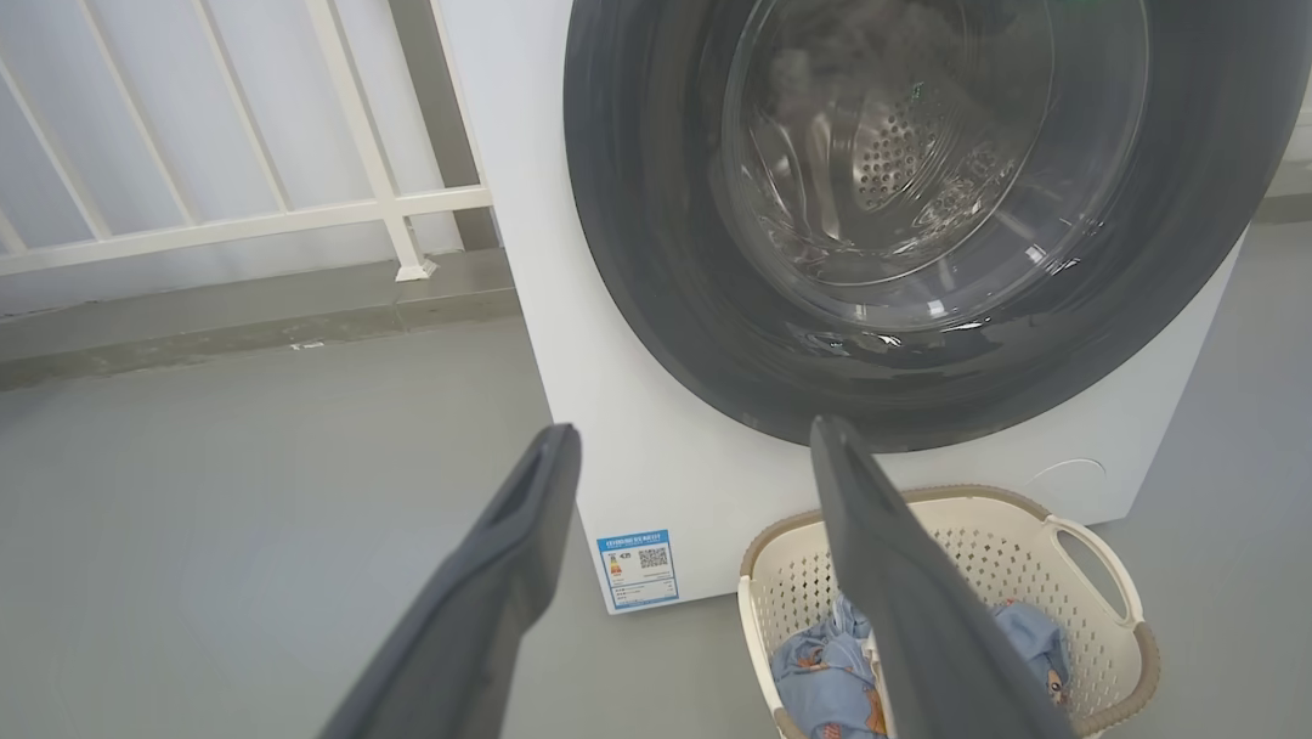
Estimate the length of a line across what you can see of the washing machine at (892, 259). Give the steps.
Physical size: about 50.3 cm
Opposite edges: (509, 259), (1233, 259)
Size in the image = 1233 - 509 = 724 px
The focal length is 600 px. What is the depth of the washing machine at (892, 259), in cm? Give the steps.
Depth = focal length * physical size / size in the image = 600 * 50.3 / 724 = 41.7 cm
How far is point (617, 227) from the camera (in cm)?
36.1
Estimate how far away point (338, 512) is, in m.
0.739
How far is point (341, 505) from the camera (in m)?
0.749
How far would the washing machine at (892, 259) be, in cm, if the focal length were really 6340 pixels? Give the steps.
Depth = focal length * physical size / size in the image = 6340 * 50.3 / 724 = 440.5 cm
